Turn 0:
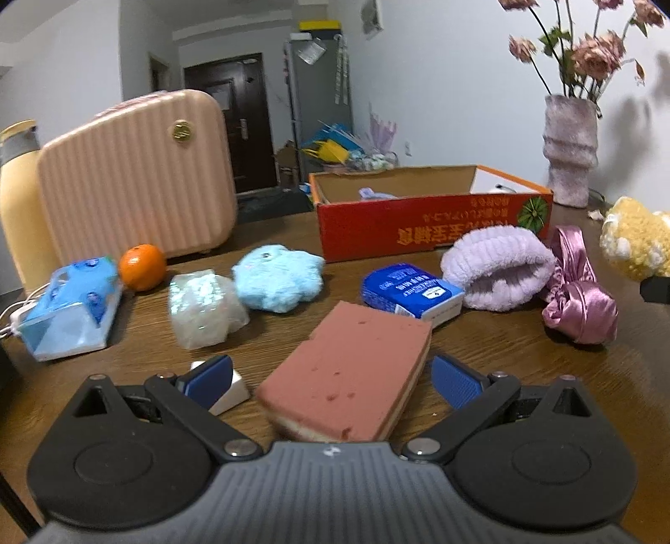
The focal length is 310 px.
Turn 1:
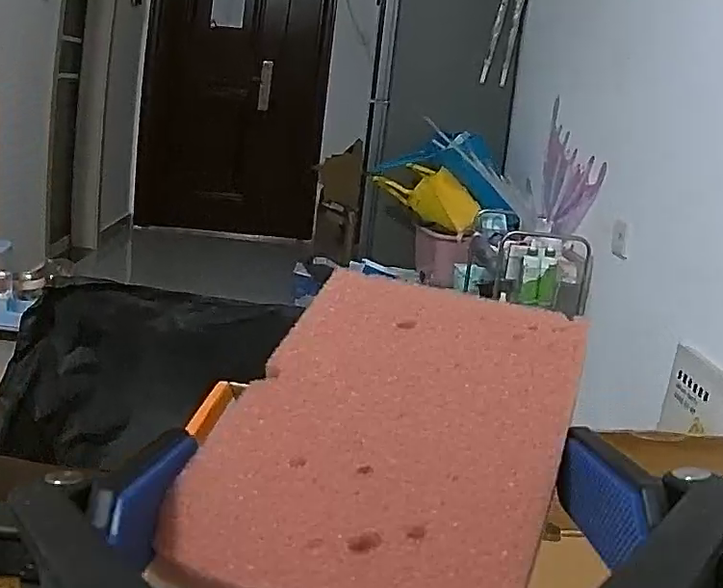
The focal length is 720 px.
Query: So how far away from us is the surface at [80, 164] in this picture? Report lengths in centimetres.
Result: 361.5 centimetres.
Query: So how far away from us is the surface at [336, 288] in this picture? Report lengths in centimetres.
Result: 18.1 centimetres.
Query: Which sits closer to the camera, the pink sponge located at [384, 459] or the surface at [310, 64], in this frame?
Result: The pink sponge located at [384, 459].
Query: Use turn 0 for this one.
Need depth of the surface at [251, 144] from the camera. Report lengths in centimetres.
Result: 421.6 centimetres.
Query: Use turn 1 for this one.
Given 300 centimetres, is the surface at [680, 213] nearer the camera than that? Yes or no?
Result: Yes.
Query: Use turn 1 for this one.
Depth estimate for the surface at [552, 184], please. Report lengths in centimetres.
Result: 219.6 centimetres.
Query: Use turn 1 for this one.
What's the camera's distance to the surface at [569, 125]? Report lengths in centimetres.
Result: 210.1 centimetres.
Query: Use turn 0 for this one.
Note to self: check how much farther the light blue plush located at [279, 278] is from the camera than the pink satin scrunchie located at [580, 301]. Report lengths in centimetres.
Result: 10.1 centimetres.
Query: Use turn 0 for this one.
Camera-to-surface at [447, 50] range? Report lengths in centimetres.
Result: 107.4 centimetres.
